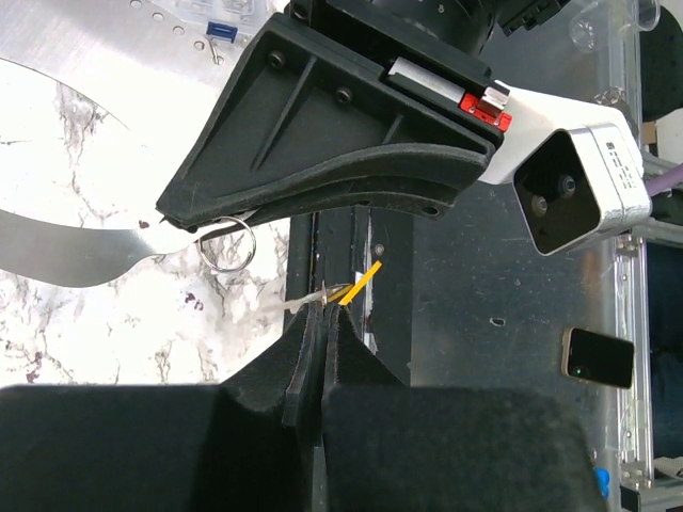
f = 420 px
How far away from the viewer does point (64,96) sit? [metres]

0.364

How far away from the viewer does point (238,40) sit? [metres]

0.430

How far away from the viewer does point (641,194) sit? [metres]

0.149

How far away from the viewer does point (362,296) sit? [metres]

0.470

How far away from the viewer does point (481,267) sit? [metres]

0.548

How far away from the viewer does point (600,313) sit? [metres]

0.641

